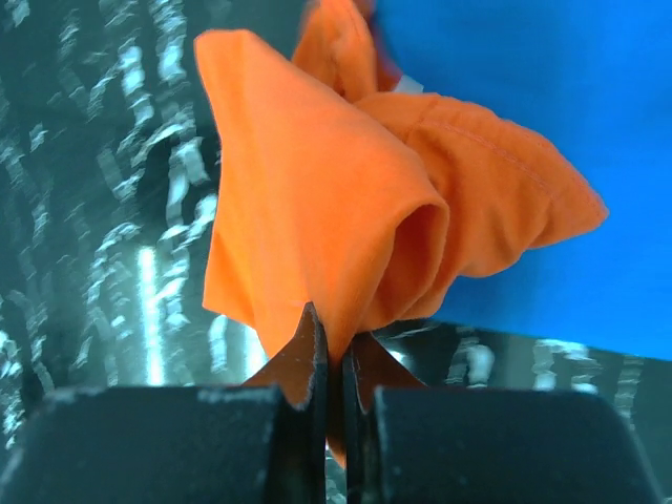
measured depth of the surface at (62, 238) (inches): 13.5
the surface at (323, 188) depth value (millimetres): 137
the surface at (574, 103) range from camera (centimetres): 23.0
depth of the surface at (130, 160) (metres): 0.317
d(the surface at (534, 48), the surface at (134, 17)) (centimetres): 27.4
